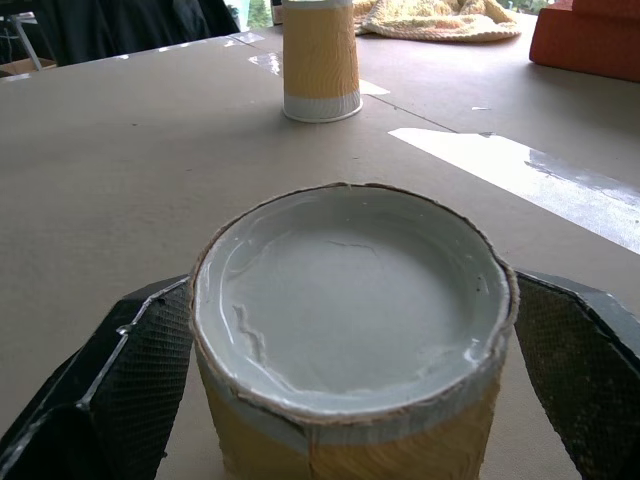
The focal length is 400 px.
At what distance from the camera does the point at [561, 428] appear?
Approx. 7.2 centimeters.
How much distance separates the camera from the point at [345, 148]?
Approx. 28.1 centimeters.
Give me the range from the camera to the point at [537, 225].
Approx. 19.7 centimeters.
